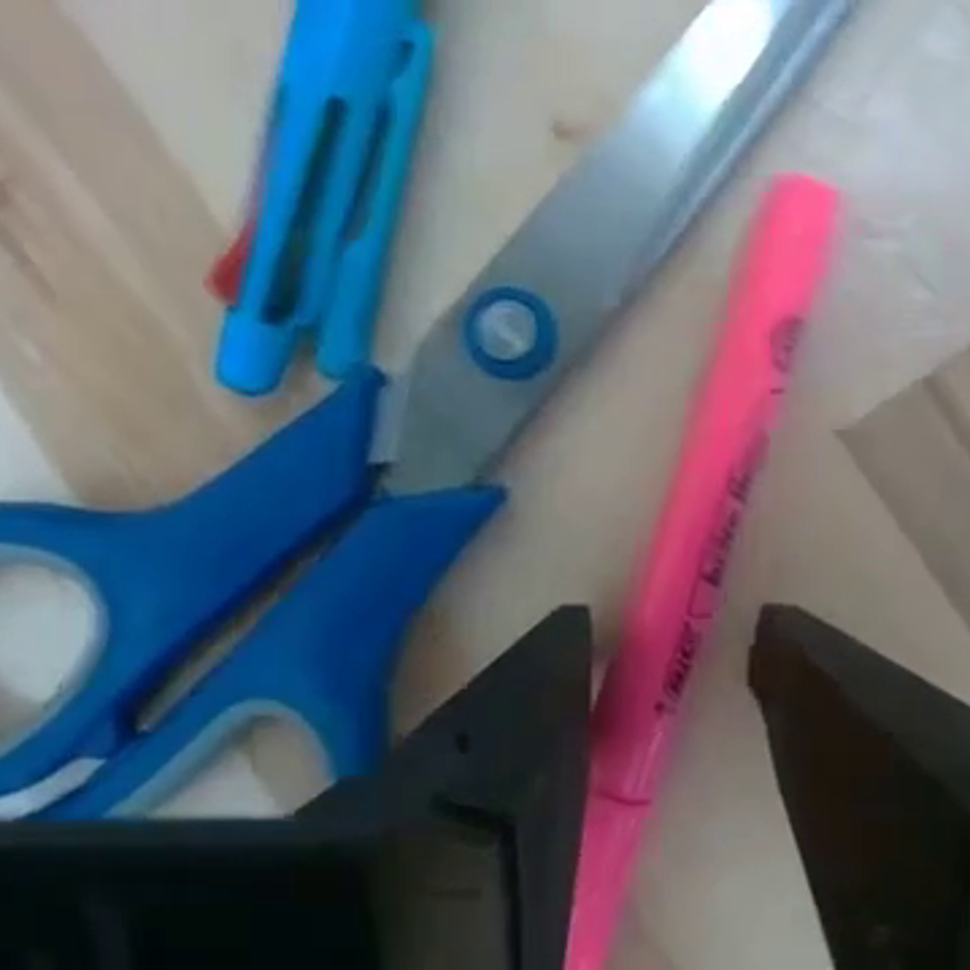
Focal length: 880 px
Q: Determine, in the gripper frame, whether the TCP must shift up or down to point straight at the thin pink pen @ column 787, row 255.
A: up
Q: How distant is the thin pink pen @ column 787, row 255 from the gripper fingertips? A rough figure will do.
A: approx. 0.05 m
